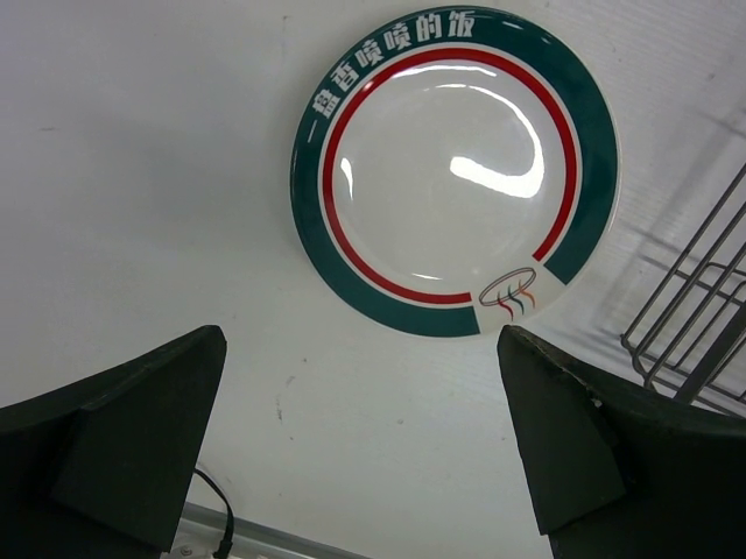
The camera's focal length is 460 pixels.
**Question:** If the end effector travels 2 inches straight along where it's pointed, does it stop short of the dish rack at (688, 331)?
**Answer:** Yes.

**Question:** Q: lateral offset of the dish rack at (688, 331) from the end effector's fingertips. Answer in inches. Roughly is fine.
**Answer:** Centering the tool tip on the dish rack at (688, 331) calls for a sideways translation of 9 inches to the right.

